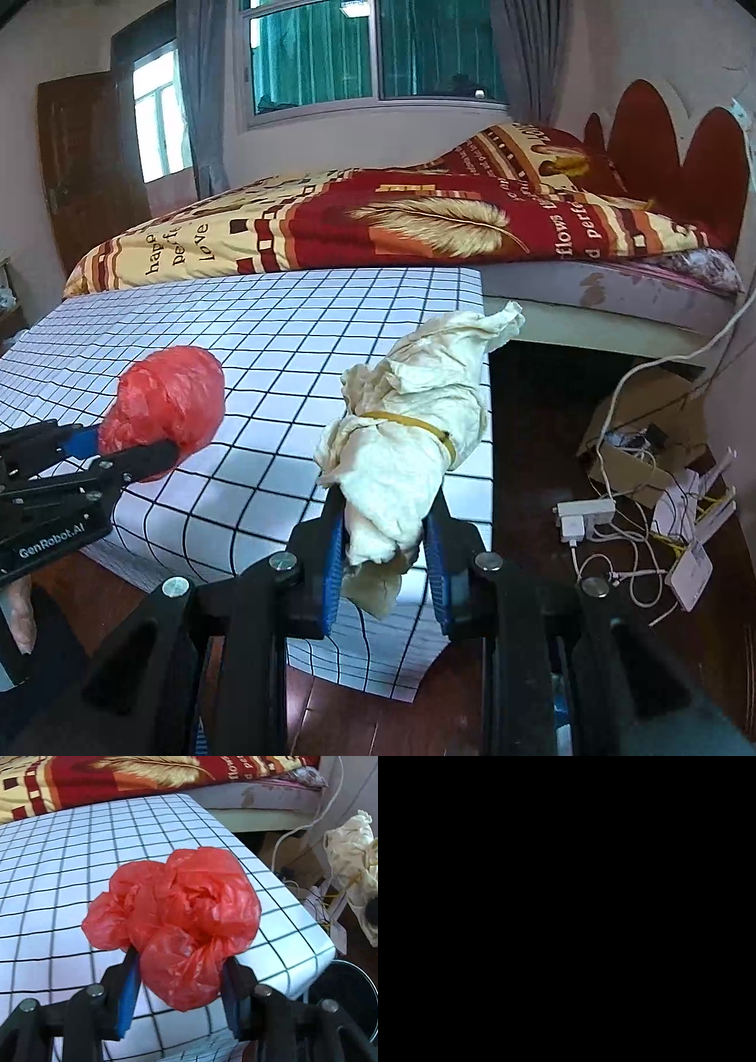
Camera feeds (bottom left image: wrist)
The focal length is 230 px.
Depth to the dark bin @ (349, 993), please.
Answer: 47.4 centimetres
Depth to the point at (28, 891), please.
Answer: 26.8 centimetres
Depth to the point at (264, 1008), please.
Answer: 7.3 centimetres
Depth to the point at (176, 1023), please.
Answer: 17.8 centimetres
Depth to the point at (211, 858), please.
Answer: 11.1 centimetres
Depth to the point at (72, 881), please.
Answer: 29.0 centimetres
